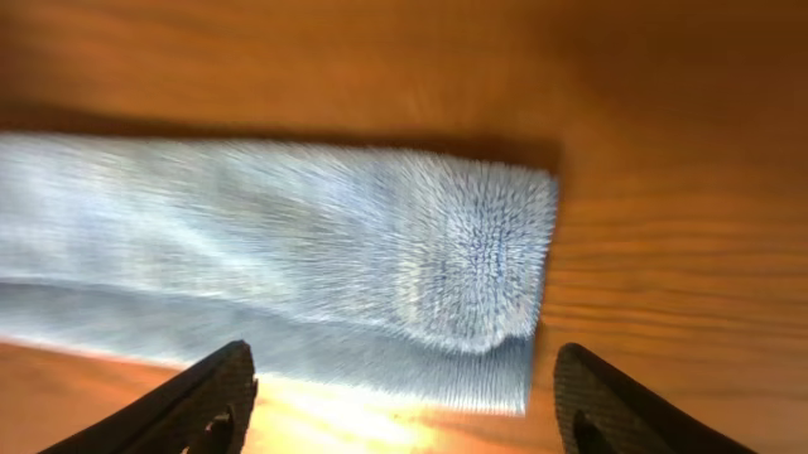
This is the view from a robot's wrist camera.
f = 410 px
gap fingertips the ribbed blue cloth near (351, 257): 9.8 cm
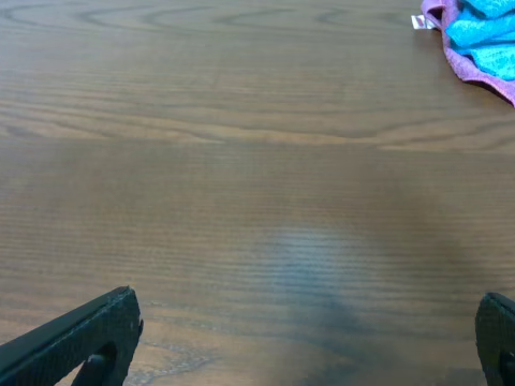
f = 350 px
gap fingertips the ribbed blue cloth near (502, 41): 42.6 cm
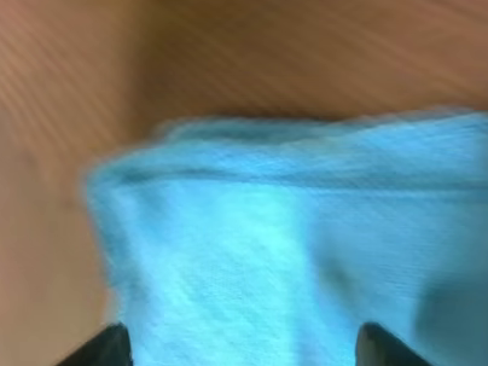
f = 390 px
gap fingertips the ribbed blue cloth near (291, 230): 6.7 cm
